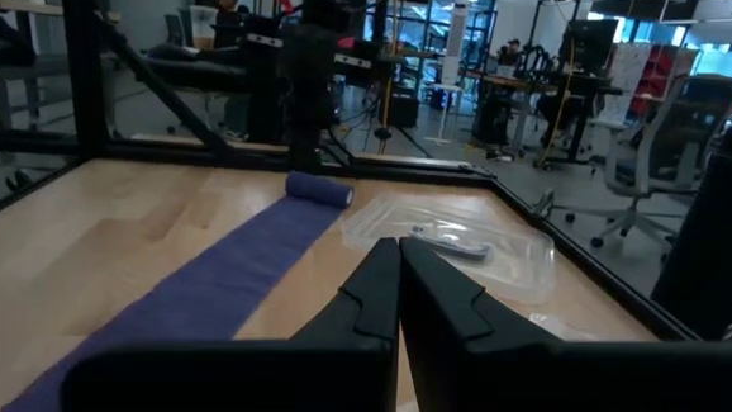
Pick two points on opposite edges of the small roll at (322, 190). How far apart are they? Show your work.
Physical size ≈ 10.7 cm
Edge pixels: (287, 182), (352, 197)
Apparent size = √((352 - 287)² + (197 - 182)²) = 67 px
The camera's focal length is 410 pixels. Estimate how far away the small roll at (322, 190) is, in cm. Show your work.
Distance = focal length · physical size / apparent size = 410 · 10.7 / 67 = 65.5 cm
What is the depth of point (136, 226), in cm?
50.9
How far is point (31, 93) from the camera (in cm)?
297.7
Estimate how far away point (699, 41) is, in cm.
519.0
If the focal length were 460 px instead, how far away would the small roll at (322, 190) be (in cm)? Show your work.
Distance = focal length · physical size / apparent size = 460 · 10.7 / 67 = 73.5 cm
